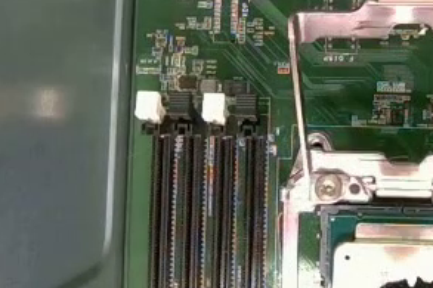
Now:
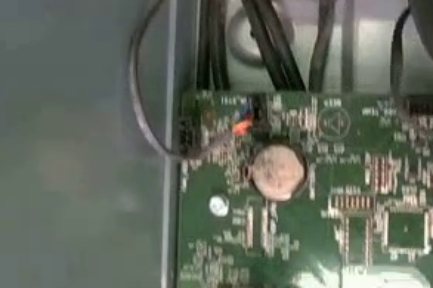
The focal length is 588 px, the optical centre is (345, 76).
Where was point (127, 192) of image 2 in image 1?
out of view
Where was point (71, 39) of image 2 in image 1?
out of view
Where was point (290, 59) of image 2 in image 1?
out of view
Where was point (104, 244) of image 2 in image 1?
out of view
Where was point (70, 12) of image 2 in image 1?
out of view
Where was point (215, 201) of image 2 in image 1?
out of view
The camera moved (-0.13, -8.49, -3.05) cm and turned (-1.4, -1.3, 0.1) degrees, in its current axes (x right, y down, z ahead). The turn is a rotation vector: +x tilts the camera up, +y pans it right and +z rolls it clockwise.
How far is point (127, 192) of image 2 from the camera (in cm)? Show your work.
Same point in image 1: out of view, so can't triangulate
Depth by eye ≈ 19.2 cm
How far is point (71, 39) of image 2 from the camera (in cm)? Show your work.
Same point in image 1: out of view, so can't triangulate
Depth by eye ≈ 15.7 cm
